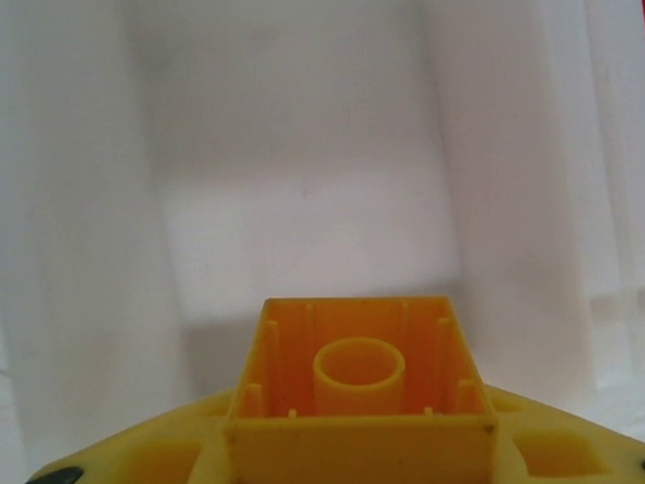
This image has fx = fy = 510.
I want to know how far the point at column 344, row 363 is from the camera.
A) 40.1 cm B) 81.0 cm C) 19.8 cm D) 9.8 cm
D
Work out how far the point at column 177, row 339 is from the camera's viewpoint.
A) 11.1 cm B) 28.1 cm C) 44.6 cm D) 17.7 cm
D
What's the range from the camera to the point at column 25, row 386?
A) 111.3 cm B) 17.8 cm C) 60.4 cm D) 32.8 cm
B
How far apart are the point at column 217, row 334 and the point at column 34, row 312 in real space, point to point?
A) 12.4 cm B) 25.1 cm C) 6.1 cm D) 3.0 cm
C
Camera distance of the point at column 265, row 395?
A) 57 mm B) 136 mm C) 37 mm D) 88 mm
D
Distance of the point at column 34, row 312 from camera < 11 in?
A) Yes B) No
A
